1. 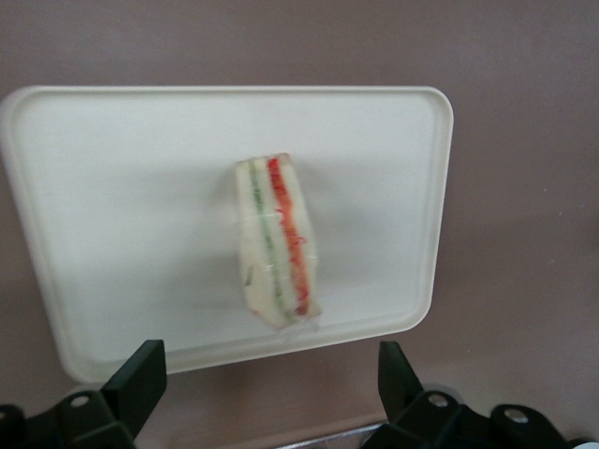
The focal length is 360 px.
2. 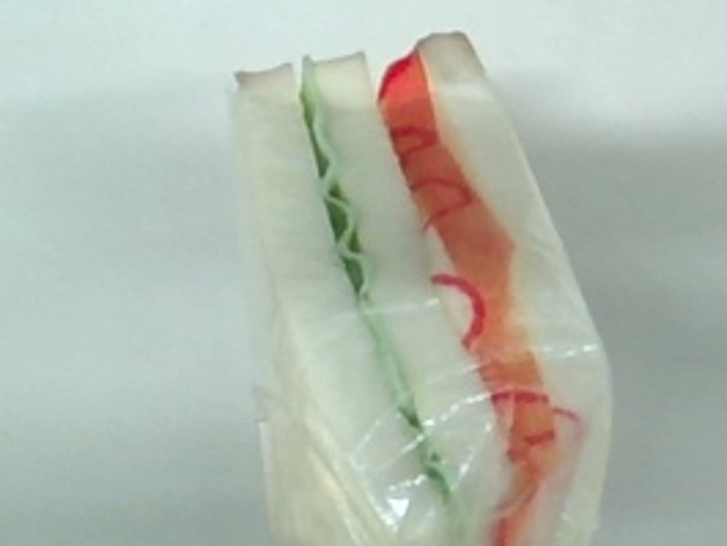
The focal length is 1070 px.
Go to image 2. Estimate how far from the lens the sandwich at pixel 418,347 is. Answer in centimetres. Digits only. 16.5
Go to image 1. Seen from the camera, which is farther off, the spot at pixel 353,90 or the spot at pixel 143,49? spot at pixel 353,90
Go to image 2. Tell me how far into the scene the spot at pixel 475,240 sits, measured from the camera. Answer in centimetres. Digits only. 17.8
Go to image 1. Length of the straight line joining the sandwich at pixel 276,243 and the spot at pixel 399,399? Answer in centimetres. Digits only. 18.8
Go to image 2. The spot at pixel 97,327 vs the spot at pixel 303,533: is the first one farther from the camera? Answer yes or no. yes
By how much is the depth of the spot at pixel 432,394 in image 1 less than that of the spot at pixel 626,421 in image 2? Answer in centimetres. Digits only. 19.8
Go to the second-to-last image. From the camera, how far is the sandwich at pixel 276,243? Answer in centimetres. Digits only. 29.3
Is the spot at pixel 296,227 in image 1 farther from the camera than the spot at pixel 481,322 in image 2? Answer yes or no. yes
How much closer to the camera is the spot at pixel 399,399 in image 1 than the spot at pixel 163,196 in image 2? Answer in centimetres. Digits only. 17.4
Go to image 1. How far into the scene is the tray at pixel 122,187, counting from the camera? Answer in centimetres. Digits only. 30.3
